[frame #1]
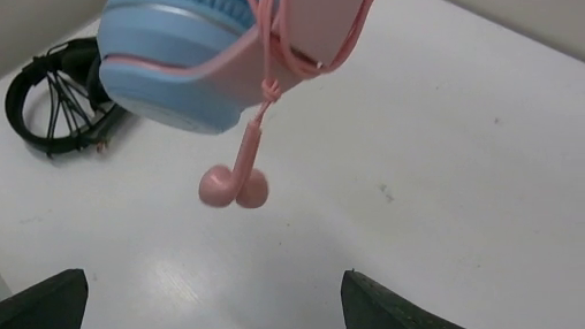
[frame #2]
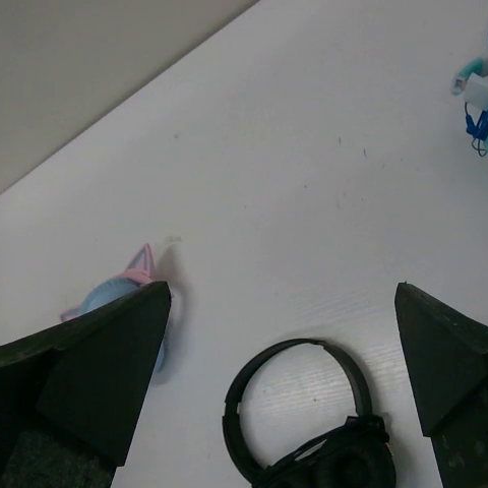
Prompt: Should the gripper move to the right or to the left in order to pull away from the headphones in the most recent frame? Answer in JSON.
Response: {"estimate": "left"}

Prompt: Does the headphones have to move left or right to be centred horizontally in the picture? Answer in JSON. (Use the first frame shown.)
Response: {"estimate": "right"}

